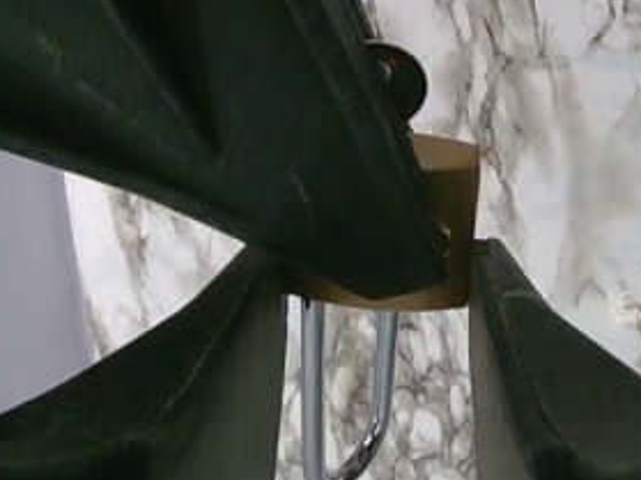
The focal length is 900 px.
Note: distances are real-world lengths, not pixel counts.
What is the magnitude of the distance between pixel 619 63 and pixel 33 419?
370 mm

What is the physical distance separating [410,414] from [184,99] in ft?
1.51

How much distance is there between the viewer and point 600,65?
15.97 inches

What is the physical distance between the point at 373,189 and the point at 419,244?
0.44 inches

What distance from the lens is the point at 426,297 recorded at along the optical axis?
0.14m

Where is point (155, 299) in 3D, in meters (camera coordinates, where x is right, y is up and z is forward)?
(-0.122, -0.043, 0.703)

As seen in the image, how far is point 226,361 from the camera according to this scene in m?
0.10

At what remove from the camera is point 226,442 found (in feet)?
0.29

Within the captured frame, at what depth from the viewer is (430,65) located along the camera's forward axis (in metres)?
0.47

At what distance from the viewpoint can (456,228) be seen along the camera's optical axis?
0.13 metres

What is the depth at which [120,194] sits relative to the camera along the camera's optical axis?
2.284 ft

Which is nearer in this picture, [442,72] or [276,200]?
[276,200]

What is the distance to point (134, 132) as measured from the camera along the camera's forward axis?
4.76 inches

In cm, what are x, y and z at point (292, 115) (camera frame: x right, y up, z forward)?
(-0.3, 1.6, 11.8)

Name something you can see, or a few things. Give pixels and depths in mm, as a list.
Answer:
- single brass padlock (446, 217): 132 mm

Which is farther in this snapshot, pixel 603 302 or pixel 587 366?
pixel 603 302
